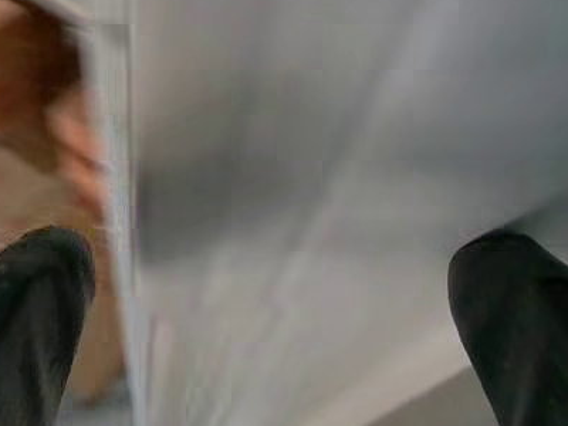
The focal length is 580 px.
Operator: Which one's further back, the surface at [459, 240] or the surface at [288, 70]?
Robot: The surface at [459, 240].
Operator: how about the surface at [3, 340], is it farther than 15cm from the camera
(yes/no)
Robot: No.
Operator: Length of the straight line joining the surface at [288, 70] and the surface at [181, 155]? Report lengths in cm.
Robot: 2.2cm.
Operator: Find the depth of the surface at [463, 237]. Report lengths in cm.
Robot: 9.9cm.
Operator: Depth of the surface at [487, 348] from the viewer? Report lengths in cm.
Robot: 8.8cm.
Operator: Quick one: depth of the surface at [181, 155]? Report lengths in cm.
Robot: 8.5cm.
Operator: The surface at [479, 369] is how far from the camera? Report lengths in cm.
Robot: 9.1cm.
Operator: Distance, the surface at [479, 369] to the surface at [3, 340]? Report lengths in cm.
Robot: 6.9cm.
